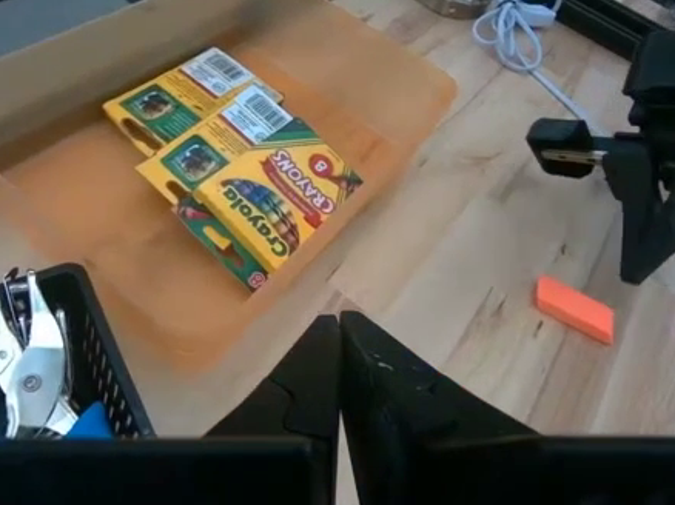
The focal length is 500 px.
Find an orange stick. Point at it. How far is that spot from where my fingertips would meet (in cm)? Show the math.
Where the fingertips would meet: at (342, 335), depth ≈ 11.0 cm
Orange stick: at (564, 304), depth ≈ 31.6 cm
Ahead = object depth − fingertip depth = 31.6 − 11.0 = 20.6 cm
Right of the fingertips ≈ 16.1 cm
Down from the fingertips ≈ 1.7 cm
Straight-line distance = √(ahead² + right² + down²) = √(20.6² + 16.1² + 1.7²) = 26.2 cm
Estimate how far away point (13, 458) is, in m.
0.034
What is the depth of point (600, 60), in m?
0.529
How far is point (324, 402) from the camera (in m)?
0.066
